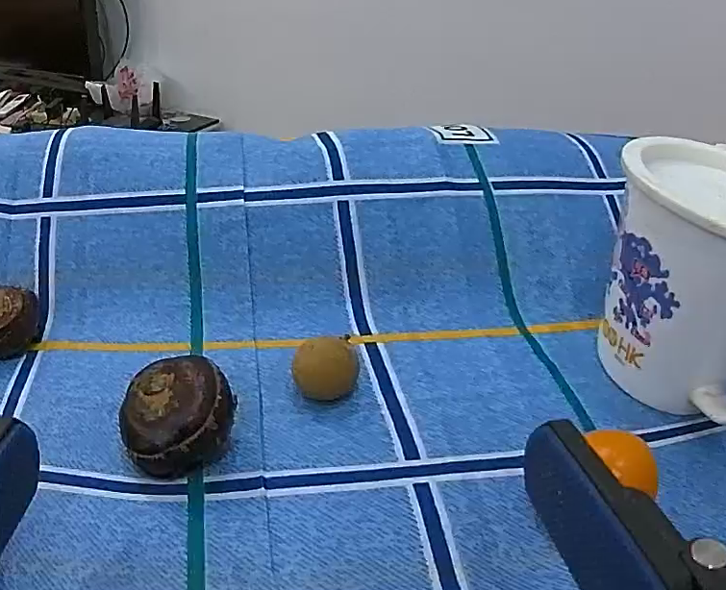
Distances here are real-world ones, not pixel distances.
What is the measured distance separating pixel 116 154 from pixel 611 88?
103.2 centimetres

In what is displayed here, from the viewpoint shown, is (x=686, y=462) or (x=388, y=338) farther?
(x=388, y=338)

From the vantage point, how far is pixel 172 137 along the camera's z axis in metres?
0.31

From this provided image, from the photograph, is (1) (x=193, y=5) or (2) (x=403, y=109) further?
(1) (x=193, y=5)

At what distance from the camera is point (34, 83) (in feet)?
5.33

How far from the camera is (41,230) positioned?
0.894 ft

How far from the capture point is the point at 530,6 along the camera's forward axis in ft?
3.42

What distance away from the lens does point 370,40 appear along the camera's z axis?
1241 millimetres

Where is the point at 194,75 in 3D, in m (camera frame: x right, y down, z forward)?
(-0.458, -0.610, 1.514)

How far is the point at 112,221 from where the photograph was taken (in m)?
0.28

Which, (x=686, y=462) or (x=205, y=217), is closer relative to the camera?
(x=686, y=462)

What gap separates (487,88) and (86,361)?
1.11 m

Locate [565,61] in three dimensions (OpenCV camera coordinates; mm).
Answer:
(416, -452, 1063)

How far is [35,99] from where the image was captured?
159.6 centimetres

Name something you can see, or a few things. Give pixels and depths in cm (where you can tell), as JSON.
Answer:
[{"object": "blue checked cloth", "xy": [273, 563], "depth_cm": 17.3}, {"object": "white mug", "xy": [706, 294], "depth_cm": 20.4}, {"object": "small tan longan", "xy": [326, 368], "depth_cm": 23.1}, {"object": "dark water chestnut", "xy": [179, 414]}]

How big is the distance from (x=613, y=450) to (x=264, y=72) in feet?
4.62

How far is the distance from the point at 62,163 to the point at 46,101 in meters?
1.59

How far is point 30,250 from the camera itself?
0.27m
